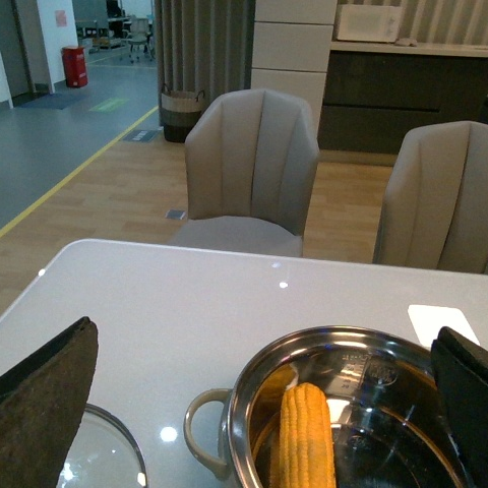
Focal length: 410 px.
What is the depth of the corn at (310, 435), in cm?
36.1
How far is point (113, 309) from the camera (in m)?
0.666
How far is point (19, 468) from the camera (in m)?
0.070
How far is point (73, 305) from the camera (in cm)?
67.1
